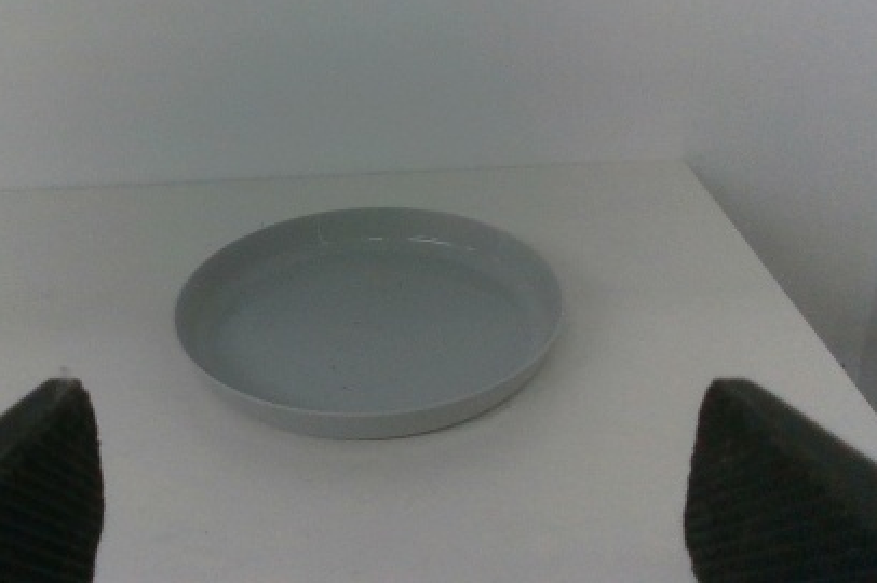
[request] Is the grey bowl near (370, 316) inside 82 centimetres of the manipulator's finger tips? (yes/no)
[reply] Yes.
